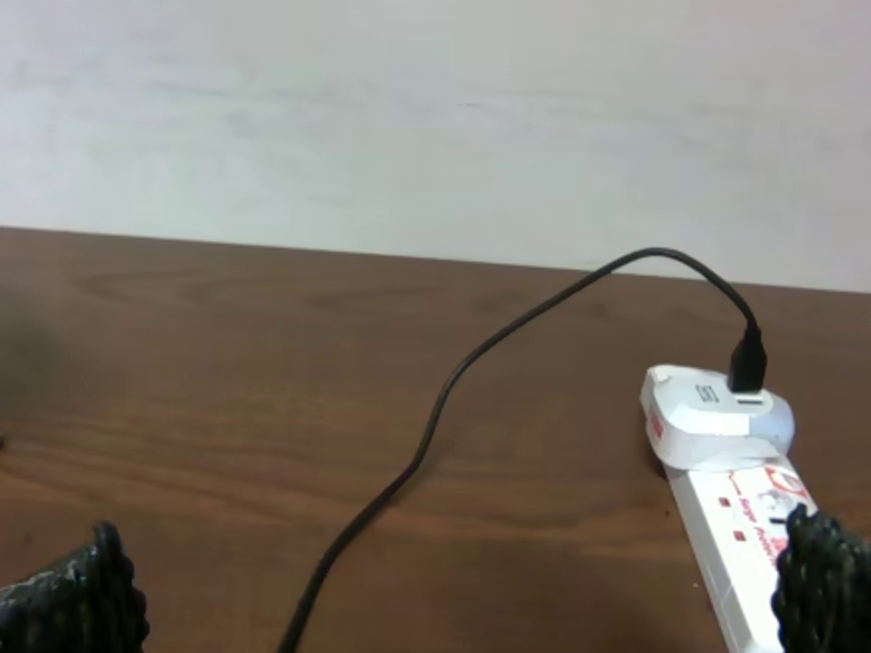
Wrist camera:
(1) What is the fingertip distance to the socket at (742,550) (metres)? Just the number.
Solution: 0.242
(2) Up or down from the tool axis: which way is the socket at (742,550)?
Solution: down
